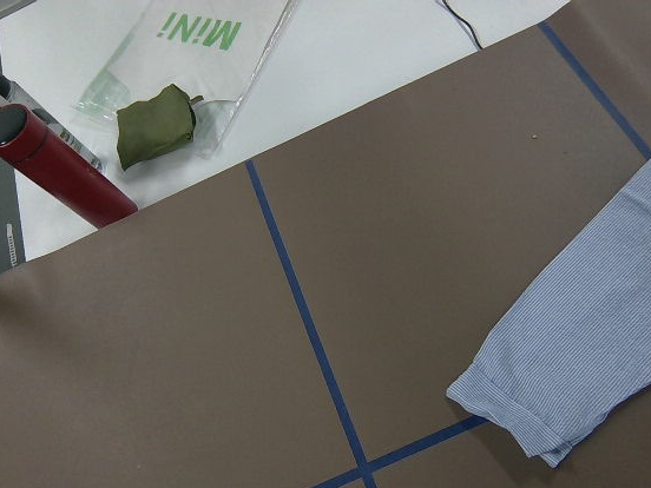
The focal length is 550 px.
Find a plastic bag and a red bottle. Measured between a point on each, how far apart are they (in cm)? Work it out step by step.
Plastic bag: pixel (179, 71), depth ≈ 90.8 cm
Red bottle: pixel (54, 165), depth ≈ 66.6 cm
Offset across the image ≈ 22.2 cm
Depth offset = 90.8 − 66.6 = 24.2 cm
Total distance = √(offset across the image² + depth offset²) = √(22.2² + 24.2²) = 32.8 cm
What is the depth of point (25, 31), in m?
1.036
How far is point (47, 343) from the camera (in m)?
0.647
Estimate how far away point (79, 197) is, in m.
0.719
